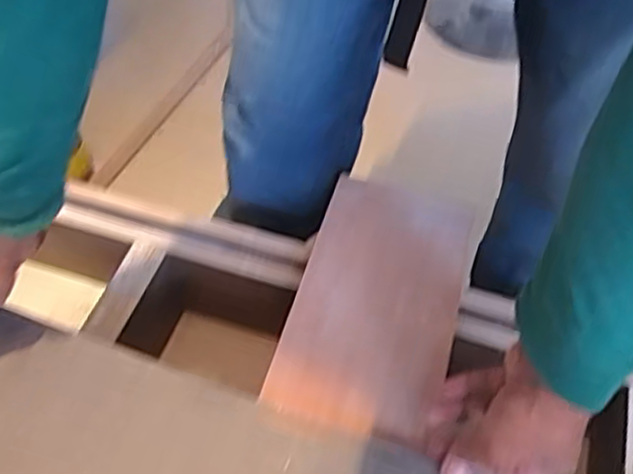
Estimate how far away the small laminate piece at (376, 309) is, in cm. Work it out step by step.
Edges: (420, 197), (335, 430)
Physical size ≈ 23.3 cm
Apparent size = √((420 - 335)² + (430 - 197)²) = 248 px
Focal length ≈ 690 px
Depth = focal length · physical size / apparent size = 690 · 23.3 / 248 = 64.8 cm
